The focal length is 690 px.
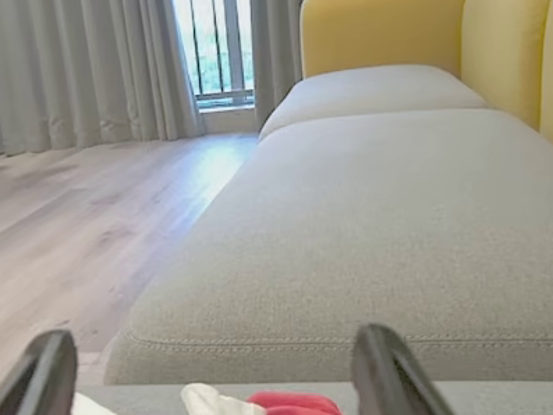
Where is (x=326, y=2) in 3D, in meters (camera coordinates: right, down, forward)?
(0.179, -0.768, 2.746)

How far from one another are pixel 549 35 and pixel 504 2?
1.194 feet

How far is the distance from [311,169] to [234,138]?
2539mm

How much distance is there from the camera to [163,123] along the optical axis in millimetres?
3813

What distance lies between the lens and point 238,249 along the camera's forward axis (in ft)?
2.39

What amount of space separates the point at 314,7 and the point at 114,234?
1248 mm

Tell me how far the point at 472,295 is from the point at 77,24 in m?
3.55

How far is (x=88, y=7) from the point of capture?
3.72m

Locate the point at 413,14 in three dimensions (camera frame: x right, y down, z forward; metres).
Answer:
(0.486, -0.692, 2.669)

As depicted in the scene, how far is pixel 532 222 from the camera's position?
2.456 feet

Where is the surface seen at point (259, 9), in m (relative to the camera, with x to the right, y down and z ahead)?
(-0.097, -0.989, 3.618)

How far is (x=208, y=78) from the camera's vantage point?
12.845 ft

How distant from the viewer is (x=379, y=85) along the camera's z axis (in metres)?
2.09

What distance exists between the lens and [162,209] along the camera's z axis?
235.5cm

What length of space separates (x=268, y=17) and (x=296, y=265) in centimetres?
312.2

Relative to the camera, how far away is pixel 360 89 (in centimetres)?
201.3

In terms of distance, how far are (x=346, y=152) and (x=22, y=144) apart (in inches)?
125.90

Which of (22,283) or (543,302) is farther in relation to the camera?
(22,283)

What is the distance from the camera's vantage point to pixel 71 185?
2873 millimetres
